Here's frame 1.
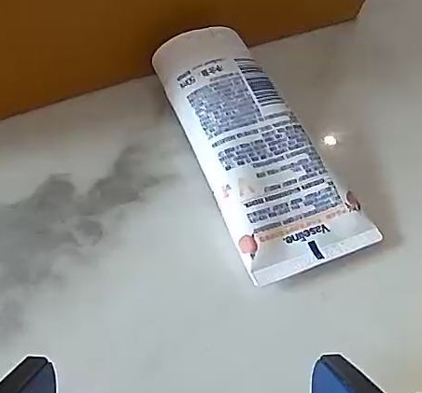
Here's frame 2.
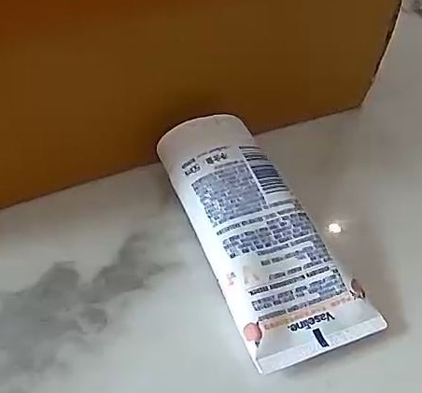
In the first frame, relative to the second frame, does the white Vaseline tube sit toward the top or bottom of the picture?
top
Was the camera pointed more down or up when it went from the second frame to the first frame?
down
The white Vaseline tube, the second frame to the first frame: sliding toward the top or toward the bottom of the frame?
toward the top
